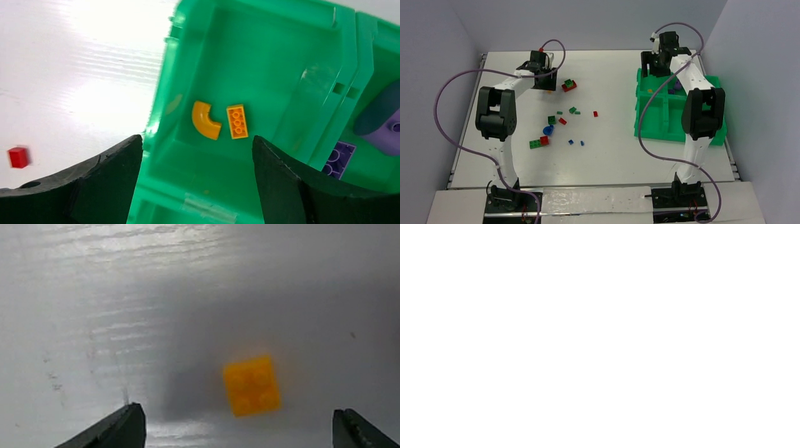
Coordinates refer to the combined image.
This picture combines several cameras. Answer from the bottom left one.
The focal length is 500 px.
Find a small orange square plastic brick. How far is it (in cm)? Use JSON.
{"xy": [252, 386], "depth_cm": 16.4}
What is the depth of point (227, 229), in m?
0.16
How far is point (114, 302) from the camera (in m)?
0.16
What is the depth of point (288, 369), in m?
0.17
